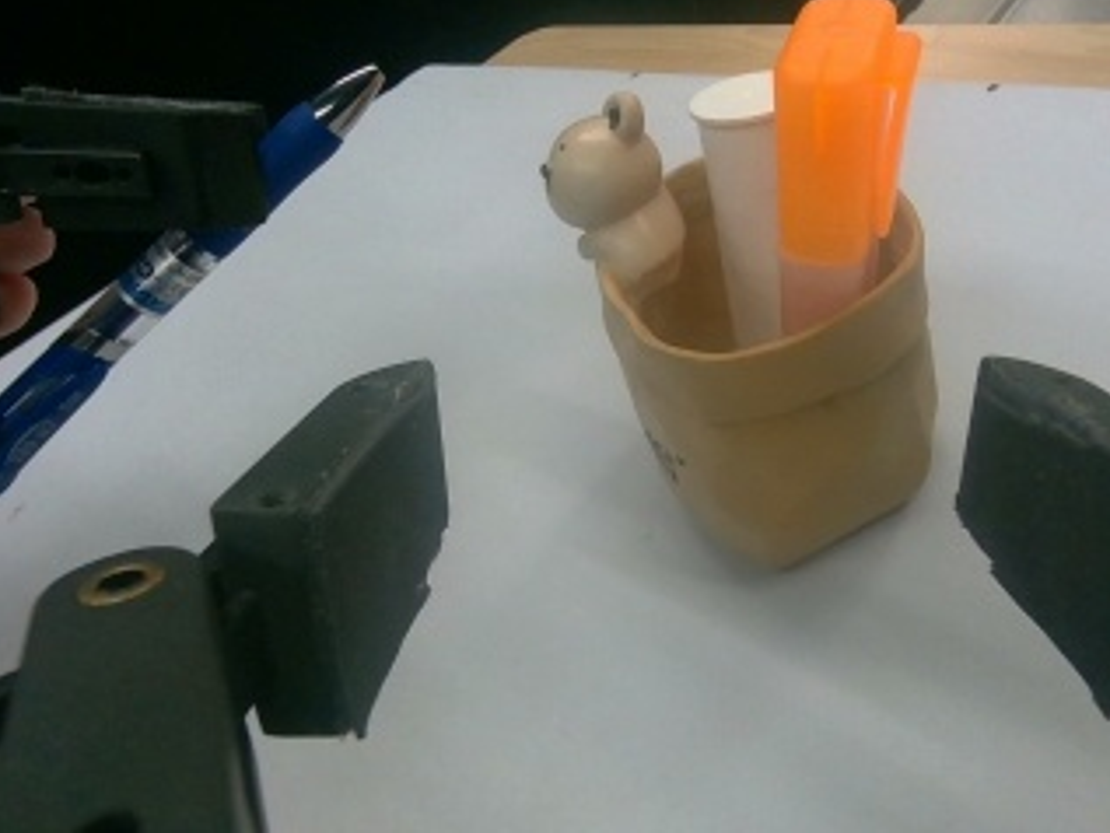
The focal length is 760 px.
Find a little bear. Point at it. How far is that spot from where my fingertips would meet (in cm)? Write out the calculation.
Where the fingertips would meet: pixel (710, 457), depth ≈ 11.2 cm
Little bear: pixel (611, 201), depth ≈ 16.3 cm
Ahead = object depth - fingertip depth = 16.3 - 11.2 = 5.1 cm
Right of the fingertips ≈ -1.7 cm
Down from the fingertips ≈ -5.2 cm
Straight-line distance = √(ahead² + right² + down²) = √(5.1² + (-1.7)² + (-5.2)²) = 7.5 cm
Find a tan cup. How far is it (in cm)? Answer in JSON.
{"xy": [789, 421], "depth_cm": 15.2}
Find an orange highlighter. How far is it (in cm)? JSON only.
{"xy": [849, 57], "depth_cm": 10.9}
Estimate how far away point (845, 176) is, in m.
0.120
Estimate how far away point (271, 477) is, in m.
0.072
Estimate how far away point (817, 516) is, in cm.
17.6
